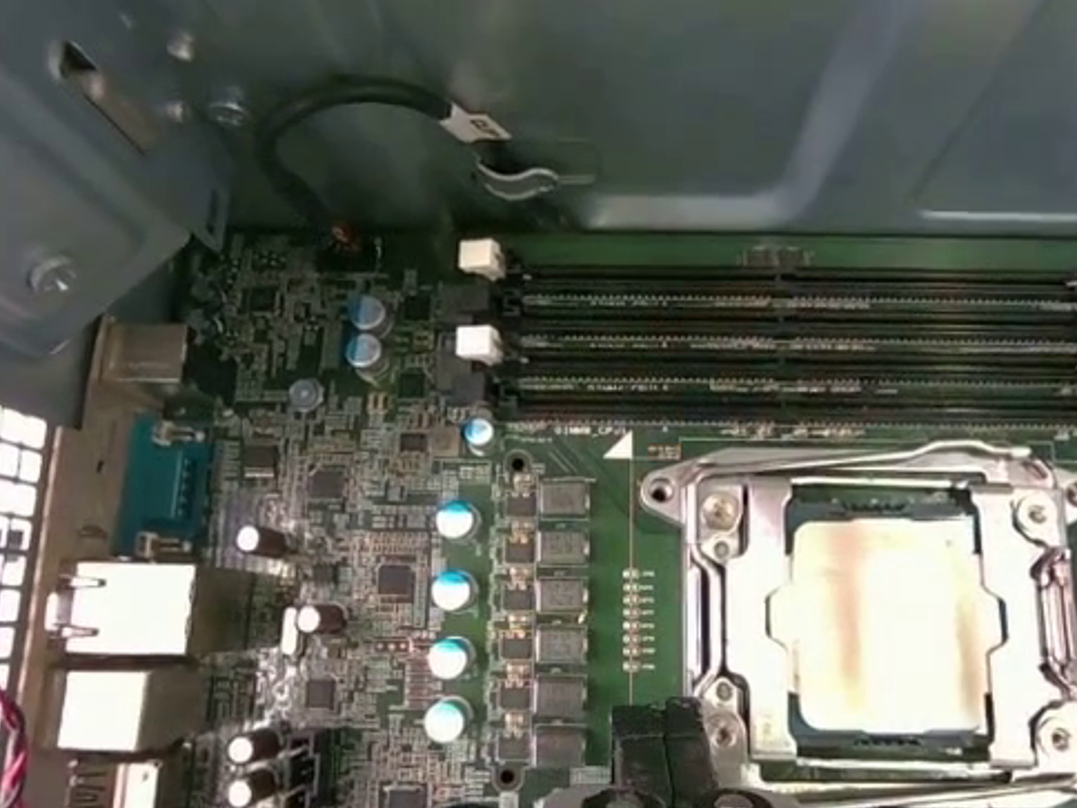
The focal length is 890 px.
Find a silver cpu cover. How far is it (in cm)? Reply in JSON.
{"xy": [882, 611], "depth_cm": 18.4}
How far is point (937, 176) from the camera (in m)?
0.189
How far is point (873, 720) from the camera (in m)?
0.178
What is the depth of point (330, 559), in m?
0.194
